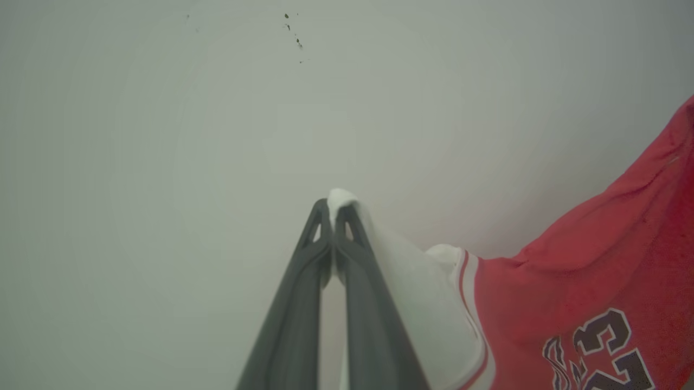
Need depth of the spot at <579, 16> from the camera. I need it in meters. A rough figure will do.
0.30 m
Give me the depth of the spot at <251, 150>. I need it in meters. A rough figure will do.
0.28 m
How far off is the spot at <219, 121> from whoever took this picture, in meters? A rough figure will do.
0.31 m
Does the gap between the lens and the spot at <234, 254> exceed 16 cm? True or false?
true
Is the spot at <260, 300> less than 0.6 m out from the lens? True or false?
true
